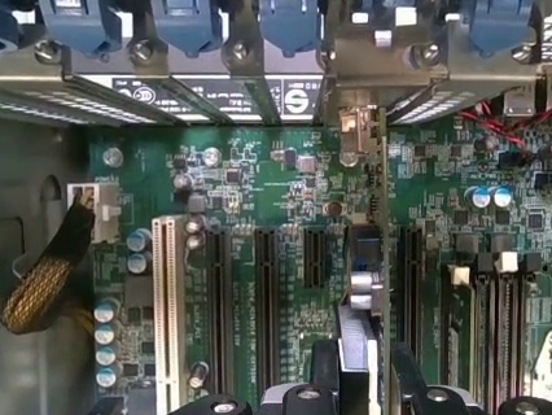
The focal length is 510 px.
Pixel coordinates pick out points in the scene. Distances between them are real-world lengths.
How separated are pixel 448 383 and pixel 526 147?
109mm

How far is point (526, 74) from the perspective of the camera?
10.6 centimetres

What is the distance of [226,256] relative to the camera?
0.218 metres

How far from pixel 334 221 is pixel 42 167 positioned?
4.60 inches

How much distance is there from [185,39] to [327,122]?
0.114 meters

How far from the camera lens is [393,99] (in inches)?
5.41

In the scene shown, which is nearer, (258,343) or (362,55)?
(362,55)

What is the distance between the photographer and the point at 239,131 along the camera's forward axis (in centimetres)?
21.9

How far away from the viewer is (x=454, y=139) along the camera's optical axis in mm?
215

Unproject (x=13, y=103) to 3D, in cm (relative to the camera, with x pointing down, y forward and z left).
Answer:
(-2.8, 14.0, 6.9)

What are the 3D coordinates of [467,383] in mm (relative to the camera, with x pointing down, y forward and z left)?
(78, 219, -84)

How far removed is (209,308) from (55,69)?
13.3cm

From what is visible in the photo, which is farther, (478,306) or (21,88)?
(478,306)

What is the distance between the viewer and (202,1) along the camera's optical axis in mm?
95

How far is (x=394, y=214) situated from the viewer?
218 millimetres

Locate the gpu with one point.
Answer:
(360,287)

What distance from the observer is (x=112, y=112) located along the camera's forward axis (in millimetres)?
170

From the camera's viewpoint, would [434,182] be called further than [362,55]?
Yes
